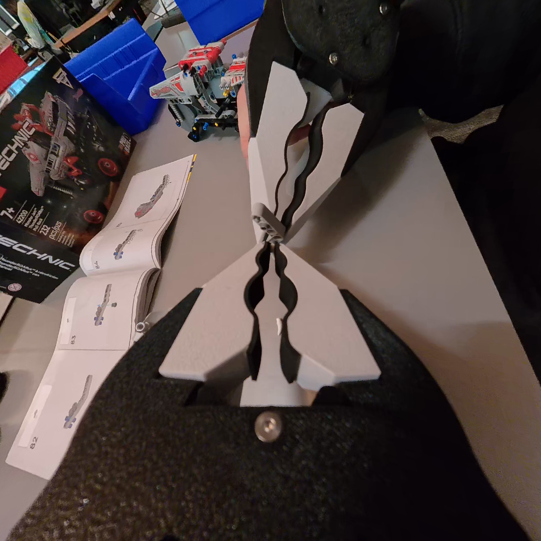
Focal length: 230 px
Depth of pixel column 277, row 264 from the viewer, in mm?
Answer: Depth: 122 millimeters.
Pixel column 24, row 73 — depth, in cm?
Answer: It's about 144.9 centimeters away.
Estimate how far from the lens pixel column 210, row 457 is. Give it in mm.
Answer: 45 millimeters, roughly.
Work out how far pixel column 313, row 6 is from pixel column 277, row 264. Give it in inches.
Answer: My estimate is 5.5 inches.
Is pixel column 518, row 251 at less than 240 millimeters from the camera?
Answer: yep
